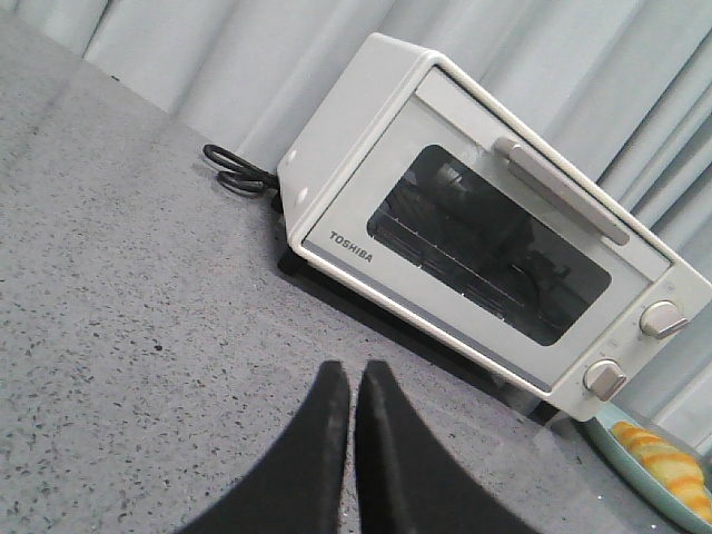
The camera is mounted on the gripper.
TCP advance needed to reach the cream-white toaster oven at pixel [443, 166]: 31.0 cm
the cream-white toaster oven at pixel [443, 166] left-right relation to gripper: right
